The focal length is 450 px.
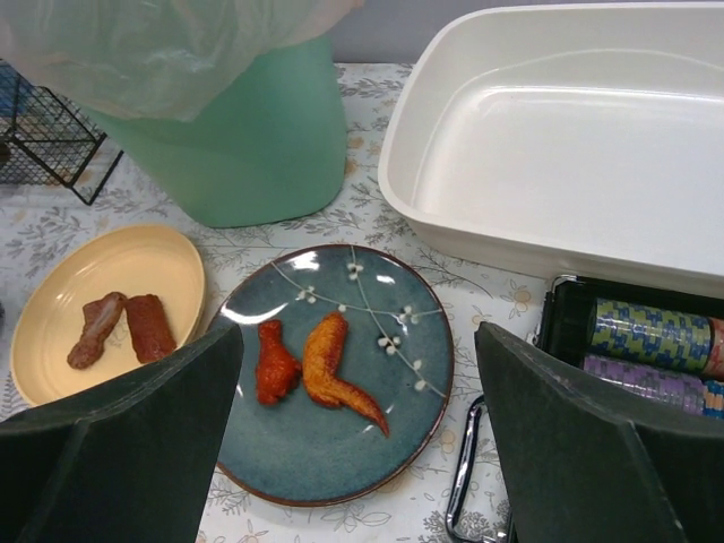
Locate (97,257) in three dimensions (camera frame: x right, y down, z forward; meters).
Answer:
(-0.284, -0.021, 0.472)

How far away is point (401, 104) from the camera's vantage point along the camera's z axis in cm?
39.8

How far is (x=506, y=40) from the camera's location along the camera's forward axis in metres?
0.45

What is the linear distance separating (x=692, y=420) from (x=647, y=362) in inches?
10.39

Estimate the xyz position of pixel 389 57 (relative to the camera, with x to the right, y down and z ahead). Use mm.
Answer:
(35, -280, 565)

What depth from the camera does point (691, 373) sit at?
0.28 meters

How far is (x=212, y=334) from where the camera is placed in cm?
12.9

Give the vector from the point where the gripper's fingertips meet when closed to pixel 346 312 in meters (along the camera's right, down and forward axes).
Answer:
(-0.012, 0.012, 0.234)

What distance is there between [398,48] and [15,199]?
538 millimetres

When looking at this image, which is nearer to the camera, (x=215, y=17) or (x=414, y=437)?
(x=215, y=17)

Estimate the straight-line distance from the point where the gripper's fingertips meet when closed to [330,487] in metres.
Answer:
0.20

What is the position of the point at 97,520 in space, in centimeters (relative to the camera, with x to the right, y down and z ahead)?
(-4.3, 4.0, 7.1)

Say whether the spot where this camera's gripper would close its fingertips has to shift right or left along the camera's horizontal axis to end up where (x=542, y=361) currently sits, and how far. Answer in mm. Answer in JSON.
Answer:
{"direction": "right", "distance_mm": 44}

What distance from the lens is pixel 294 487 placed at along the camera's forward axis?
0.31m

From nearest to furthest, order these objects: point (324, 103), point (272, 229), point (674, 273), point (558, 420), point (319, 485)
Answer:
point (558, 420) → point (674, 273) → point (319, 485) → point (324, 103) → point (272, 229)

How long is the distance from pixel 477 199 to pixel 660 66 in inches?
8.66

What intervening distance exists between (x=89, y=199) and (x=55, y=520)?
0.58 m

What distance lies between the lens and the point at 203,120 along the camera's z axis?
0.33 metres

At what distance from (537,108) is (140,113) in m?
0.38

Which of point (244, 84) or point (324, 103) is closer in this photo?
point (244, 84)

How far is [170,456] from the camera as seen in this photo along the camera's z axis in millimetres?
95

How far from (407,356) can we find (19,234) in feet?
1.68

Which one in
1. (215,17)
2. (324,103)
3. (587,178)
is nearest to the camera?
(215,17)

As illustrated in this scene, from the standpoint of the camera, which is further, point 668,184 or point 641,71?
point 641,71

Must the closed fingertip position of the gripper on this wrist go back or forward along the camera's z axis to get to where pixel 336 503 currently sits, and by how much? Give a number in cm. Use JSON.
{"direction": "forward", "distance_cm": 14.3}

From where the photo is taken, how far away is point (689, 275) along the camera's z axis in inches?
10.74

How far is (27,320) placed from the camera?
1.427 feet
